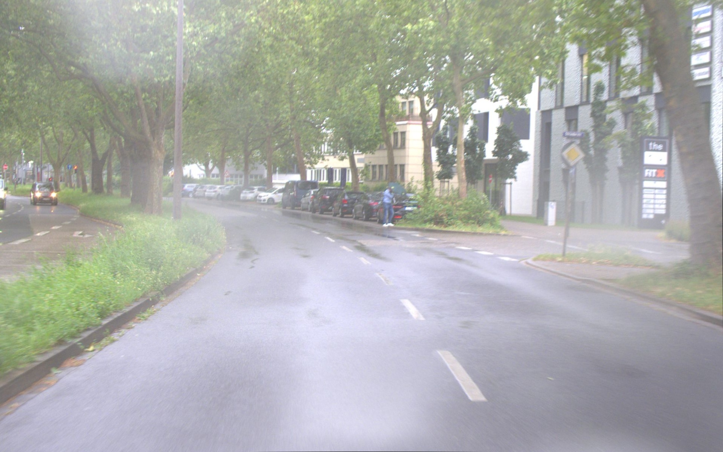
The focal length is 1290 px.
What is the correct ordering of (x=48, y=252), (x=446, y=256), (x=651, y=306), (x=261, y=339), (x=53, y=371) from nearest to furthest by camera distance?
(x=53, y=371), (x=261, y=339), (x=48, y=252), (x=651, y=306), (x=446, y=256)

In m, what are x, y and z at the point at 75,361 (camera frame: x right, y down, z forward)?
(-2.51, 1.23, 11.41)

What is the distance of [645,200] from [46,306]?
46.5 metres

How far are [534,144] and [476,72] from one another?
20.0 meters

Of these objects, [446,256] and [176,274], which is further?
[446,256]

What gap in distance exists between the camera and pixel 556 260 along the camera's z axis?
27.7m

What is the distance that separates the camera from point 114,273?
53.1ft

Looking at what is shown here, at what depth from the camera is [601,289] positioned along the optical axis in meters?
20.2

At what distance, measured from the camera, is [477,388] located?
9.98m

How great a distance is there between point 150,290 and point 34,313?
4942 millimetres

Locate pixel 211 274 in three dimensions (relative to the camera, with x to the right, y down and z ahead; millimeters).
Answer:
(-2705, 972, 23607)

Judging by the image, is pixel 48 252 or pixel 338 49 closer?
pixel 48 252

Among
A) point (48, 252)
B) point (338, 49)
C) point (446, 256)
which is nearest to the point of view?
point (48, 252)

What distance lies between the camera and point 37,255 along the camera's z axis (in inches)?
603

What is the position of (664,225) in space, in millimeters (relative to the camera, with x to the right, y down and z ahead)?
(12201, 143, 51532)

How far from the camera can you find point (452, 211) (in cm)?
5008

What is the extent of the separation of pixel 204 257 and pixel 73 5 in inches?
1311

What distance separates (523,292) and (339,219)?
186 ft

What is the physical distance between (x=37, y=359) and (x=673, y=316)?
8659 millimetres

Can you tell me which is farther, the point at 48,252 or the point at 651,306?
the point at 651,306

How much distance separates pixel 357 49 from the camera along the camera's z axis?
63509 millimetres

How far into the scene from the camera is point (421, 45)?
55.7 m

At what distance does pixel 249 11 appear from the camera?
4922 cm
